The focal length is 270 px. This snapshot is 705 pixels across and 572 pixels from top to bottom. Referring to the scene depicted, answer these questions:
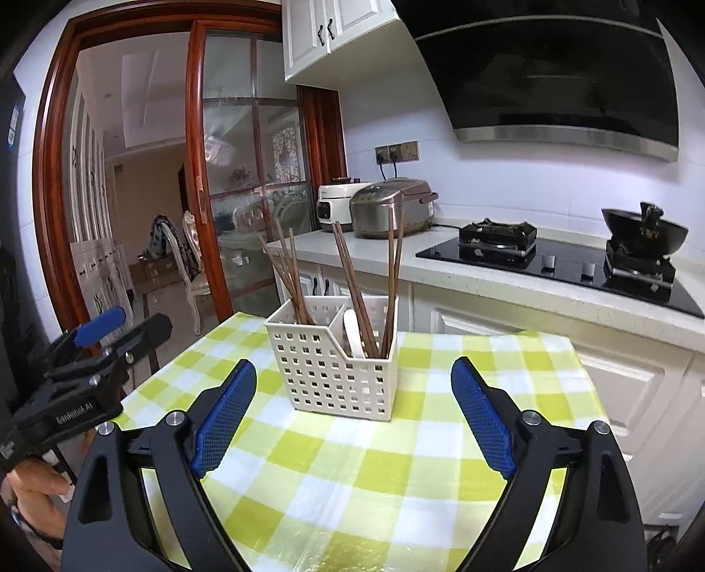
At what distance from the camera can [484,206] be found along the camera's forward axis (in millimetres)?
999

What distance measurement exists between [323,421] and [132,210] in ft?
17.78

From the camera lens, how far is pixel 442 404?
0.35m

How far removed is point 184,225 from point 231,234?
2.14 metres

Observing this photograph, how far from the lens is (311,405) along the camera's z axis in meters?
0.35

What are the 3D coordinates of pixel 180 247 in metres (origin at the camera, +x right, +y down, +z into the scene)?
(-1.481, -0.371, 1.957)

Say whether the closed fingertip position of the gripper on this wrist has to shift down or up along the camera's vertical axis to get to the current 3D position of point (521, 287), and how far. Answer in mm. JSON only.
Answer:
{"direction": "up", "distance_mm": 44}

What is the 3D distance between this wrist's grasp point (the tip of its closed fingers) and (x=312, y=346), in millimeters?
182

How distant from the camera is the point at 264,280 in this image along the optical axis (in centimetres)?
143.0

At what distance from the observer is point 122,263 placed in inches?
134.68

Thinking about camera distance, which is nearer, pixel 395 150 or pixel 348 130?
pixel 395 150

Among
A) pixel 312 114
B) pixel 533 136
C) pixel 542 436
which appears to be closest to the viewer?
pixel 542 436

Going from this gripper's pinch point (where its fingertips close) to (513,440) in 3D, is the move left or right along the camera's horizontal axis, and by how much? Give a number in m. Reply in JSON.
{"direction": "right", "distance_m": 0.050}

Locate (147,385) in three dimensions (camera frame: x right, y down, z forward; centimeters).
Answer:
(-42.4, 19.3, 41.3)

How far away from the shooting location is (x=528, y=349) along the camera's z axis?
42.0 centimetres

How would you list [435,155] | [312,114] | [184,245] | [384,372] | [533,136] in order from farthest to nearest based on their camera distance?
[184,245] > [312,114] > [435,155] > [533,136] > [384,372]

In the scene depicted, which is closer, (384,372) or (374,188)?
(384,372)

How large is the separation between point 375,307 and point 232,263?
112.2 centimetres

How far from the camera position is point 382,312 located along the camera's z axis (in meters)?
0.35

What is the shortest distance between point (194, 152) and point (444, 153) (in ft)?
3.67

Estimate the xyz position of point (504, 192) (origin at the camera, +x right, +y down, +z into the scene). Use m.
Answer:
(0.596, -0.391, 0.915)

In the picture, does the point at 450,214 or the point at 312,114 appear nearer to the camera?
the point at 450,214

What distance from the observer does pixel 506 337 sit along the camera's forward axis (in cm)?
47.0

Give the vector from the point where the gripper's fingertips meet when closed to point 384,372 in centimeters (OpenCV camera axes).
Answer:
(3.2, 5.4, 16.4)

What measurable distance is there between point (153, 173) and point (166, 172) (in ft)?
0.93

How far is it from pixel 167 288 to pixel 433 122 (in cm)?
453.8

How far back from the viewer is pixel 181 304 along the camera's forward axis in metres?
3.00
